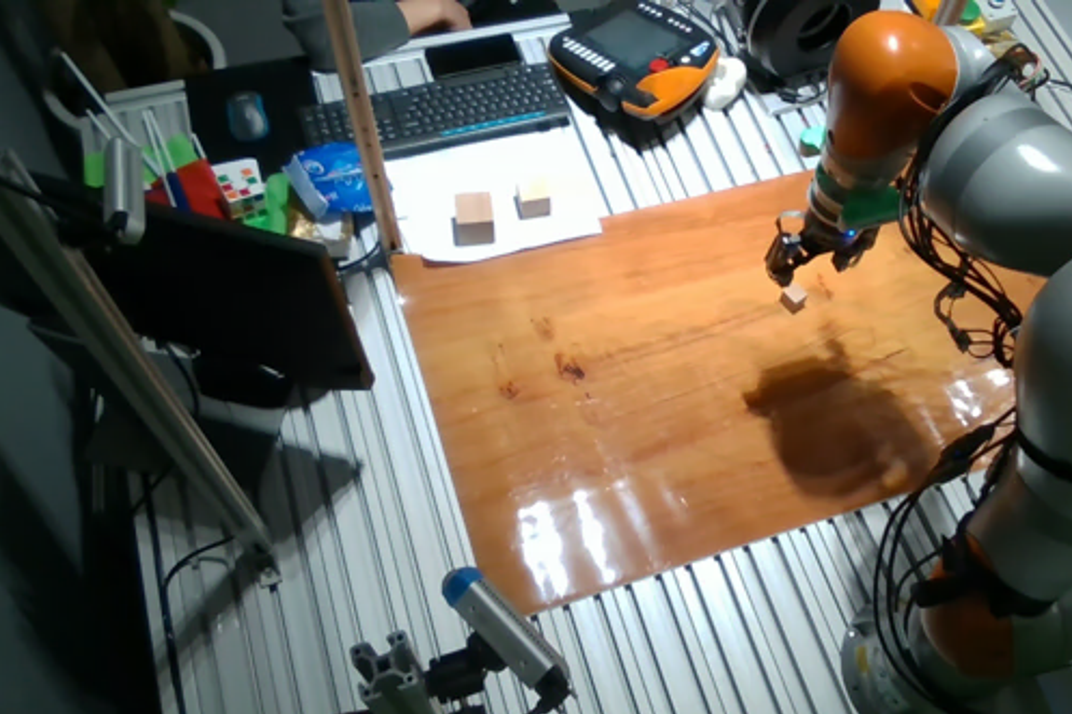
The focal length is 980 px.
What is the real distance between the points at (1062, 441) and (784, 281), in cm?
59.1
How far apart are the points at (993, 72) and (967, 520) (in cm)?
44.9
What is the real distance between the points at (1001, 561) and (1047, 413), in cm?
20.8
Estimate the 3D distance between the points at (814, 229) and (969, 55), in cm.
28.9
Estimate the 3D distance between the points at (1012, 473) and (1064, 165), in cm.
27.5
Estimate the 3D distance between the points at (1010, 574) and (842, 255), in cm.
56.2
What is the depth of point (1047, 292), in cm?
74.0
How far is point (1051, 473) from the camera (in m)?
0.826
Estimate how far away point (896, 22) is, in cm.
95.1
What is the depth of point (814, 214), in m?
1.202
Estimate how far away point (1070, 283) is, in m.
0.726
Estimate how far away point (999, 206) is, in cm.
83.0
